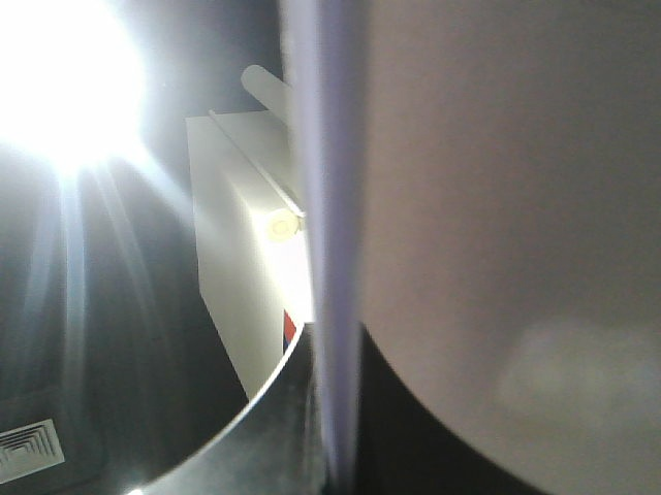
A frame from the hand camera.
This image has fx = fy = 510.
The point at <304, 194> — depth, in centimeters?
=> 7.6 centimeters
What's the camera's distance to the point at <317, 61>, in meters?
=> 0.063 meters
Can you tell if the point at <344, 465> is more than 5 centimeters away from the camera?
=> yes
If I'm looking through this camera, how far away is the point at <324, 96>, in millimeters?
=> 73 millimeters
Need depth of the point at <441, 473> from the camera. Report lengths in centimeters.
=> 6.3 centimeters
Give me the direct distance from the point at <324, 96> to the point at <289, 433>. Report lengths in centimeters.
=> 4.8 centimeters
